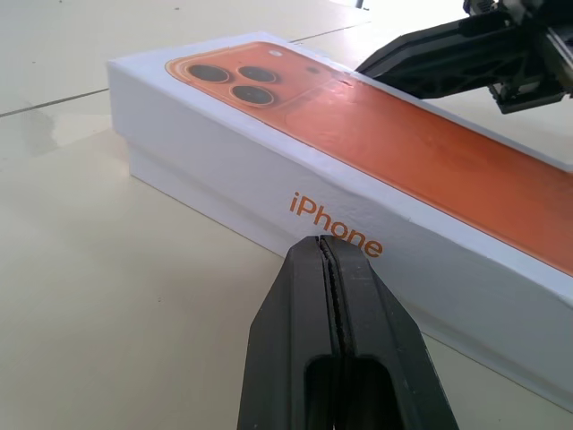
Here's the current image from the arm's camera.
(1) camera to the white box at (207,192) distance pls
No need to be exact. Answer in a sentence.
Solution: The distance from the camera to the white box at (207,192) comes out to 12cm.
(2) Estimate how far the white box at (207,192) lies from the point at (486,334) in the physical scene. No need to be exact. Answer in a sentence.
Solution: The real-world distance between the point at (486,334) and the white box at (207,192) is approximately 10cm.
(3) Calculate the distance from the point at (458,58) to the point at (504,47). No need to be exact. Answer in a sentence.
Solution: Taking depth into account, the point at (458,58) and the point at (504,47) are 2cm apart.
(4) Compare the depth of the point at (552,407) and the point at (504,47); which is closer to the camera? Answer in a sentence.
Solution: For the point at (552,407) versus the point at (504,47), closer to the camera is the point at (552,407).
(5) Checking: how far is the point at (458,58) from my camera right now? No need to be exact. Answer in a sentence.
Solution: The point at (458,58) lies at roughly 15cm from the camera.
(6) distance camera the point at (436,267)
No need to be exact. Answer in a sentence.
Solution: The depth at the point at (436,267) is 9cm.
(7) Please give distance of the point at (552,407) from the point at (245,165). No need to be exact. Answer in a sentence.
Solution: In the real scene, the point at (552,407) and the point at (245,165) are separated by 12cm, point to point.
(8) What's the z-distance of the point at (245,165) from the camera? No need to be exact. Answer in a sentence.
Solution: The point at (245,165) lies at roughly 10cm from the camera.
